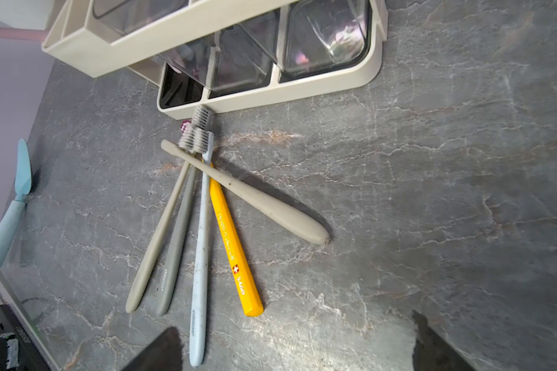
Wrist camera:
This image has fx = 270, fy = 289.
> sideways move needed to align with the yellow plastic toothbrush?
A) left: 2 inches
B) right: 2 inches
A
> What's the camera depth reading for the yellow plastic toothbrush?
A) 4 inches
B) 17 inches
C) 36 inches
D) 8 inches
D
